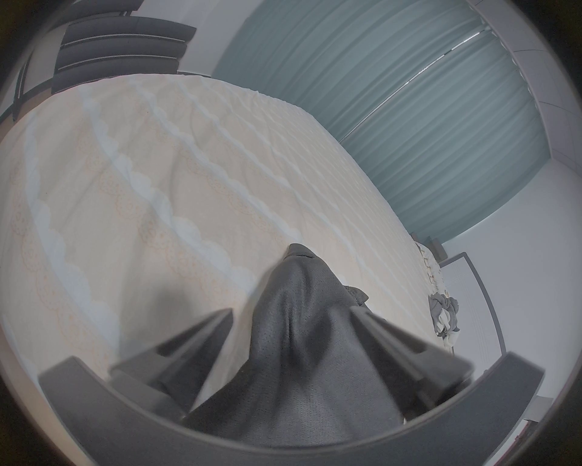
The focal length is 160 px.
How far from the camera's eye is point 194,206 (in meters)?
0.110

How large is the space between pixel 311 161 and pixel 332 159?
210mm

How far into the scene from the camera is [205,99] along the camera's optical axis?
0.618 ft

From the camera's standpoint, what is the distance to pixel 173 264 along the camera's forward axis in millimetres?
82

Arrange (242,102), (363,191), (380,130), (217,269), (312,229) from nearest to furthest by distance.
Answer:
(217,269)
(312,229)
(242,102)
(363,191)
(380,130)

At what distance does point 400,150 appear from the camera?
1164mm

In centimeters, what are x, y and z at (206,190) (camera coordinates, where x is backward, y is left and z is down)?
(-12.4, 7.3, -3.7)

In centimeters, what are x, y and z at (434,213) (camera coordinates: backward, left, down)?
(-135.1, -158.5, -21.4)

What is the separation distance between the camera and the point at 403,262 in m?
0.505

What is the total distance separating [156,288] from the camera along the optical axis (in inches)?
2.71

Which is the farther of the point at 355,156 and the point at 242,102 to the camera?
the point at 355,156

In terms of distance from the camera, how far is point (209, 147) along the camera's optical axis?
150 millimetres

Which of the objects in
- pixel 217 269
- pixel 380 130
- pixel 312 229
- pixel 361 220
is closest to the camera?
pixel 217 269

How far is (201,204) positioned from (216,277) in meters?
0.059

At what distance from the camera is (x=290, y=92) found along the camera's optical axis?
1.182 metres

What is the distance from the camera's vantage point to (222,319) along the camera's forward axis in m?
0.082

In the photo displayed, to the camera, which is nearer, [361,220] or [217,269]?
[217,269]

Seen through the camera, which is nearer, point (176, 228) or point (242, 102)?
point (176, 228)

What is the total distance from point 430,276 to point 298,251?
145.4 centimetres

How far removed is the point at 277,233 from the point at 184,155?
12.1cm

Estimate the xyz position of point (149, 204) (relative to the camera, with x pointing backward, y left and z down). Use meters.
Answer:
(-0.085, 0.097, -0.019)

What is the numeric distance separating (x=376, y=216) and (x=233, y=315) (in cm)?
57.5

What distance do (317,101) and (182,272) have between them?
1.663 meters
